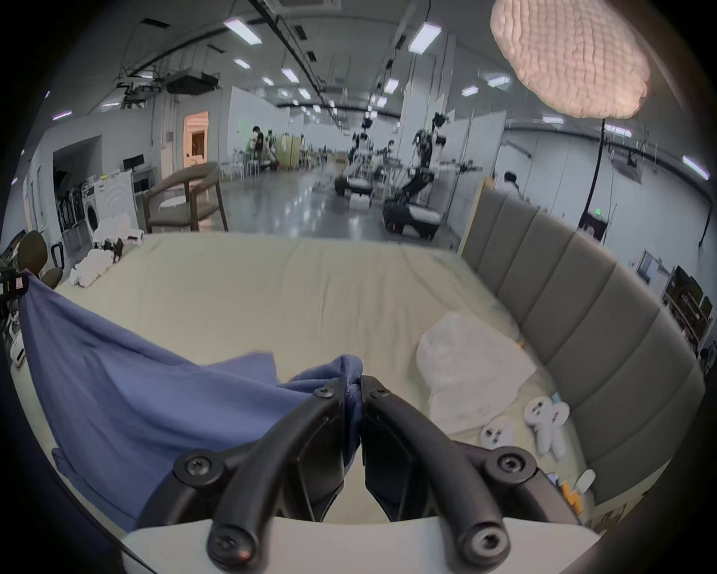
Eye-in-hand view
- pixel (211,153) depth value: 181.3 inches
- camera depth of pixel (396,199): 94.7 inches
- depth reading for pixel (524,205): 20.9 inches
- shallower of pixel (354,426) and pixel (428,289): Pixel (354,426)
- pixel (357,468) z-depth: 9.6 inches
